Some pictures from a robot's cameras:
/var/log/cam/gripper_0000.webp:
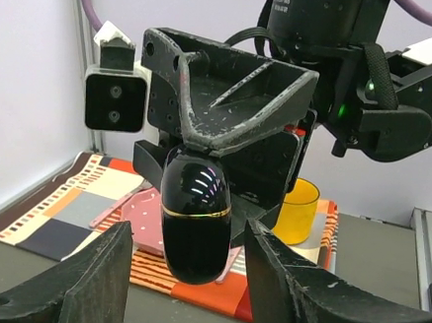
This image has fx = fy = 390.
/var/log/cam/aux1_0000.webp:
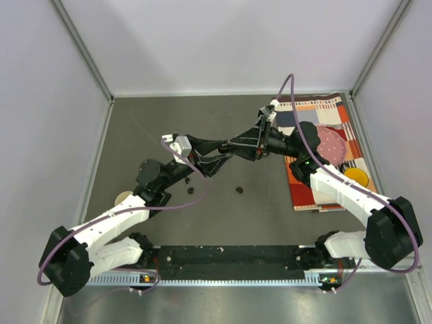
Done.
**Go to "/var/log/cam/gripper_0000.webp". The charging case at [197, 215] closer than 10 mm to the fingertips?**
no

